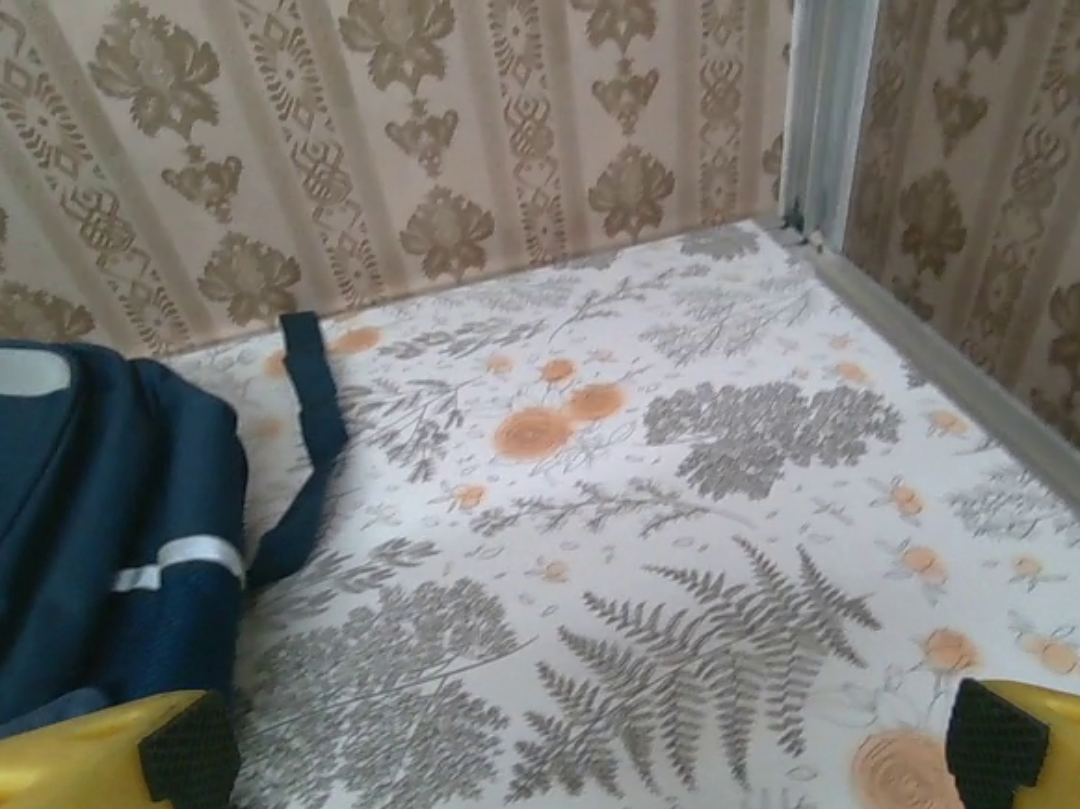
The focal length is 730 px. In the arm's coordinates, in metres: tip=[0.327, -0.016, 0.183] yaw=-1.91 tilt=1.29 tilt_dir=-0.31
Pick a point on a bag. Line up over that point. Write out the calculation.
Bag: pixel (116, 577)
Where the gripper would land: below the image
Gap right in the image ≈ -0.188 m
Gap up in the image ≈ 0.128 m
Image right, in the arm's axes = (cos(yaw), sin(yaw)) = (cos(-1.91), sin(-1.91)) = (-0.333, -0.943)
Image up, in the arm's axes = (-sin(yaw), cos(yaw)) = (0.943, -0.333)
Move = gap right × image right + gap up × image up = -0.188 × (-0.333, -0.943) + 0.128 × (0.943, -0.333) = (0.183, 0.135) m
Target = tip + move = (0.327, -0.016) + (0.183, 0.135) = (0.510, 0.119) m
Length of the move = √(0.183² + 0.135²) = 0.227 m
Lined up already (within 0.02 m)? 0.227 ≥ 0.02, so no
